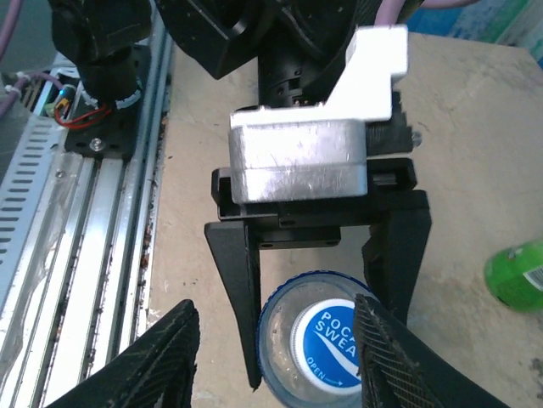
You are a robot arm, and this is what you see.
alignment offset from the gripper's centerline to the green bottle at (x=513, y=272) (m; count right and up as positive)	(+0.24, -0.15)
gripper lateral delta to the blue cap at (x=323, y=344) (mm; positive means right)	+15
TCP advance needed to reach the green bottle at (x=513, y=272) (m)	0.20
